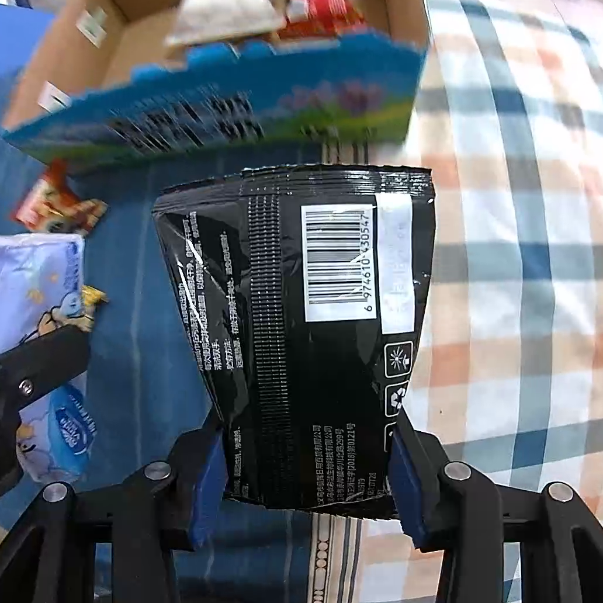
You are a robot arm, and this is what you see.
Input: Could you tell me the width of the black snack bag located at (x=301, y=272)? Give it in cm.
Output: 5.6 cm
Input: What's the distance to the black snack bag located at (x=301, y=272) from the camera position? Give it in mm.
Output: 80 mm
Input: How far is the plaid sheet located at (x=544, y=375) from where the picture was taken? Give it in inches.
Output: 6.6 in
